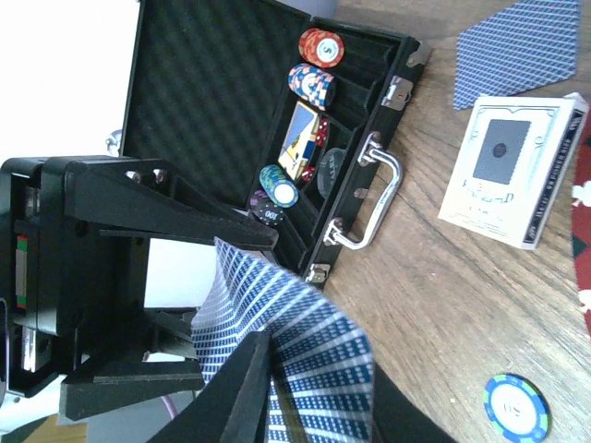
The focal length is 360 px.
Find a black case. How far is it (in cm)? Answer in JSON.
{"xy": [212, 101], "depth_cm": 51.2}
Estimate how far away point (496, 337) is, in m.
0.242
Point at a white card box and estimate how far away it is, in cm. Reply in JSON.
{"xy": [520, 142], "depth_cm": 22.1}
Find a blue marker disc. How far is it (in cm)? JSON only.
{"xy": [518, 411], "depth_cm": 22.1}
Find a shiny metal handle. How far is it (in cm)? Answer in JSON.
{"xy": [372, 151], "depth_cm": 34.0}
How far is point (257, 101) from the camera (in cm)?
51.9
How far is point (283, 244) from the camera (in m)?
0.502
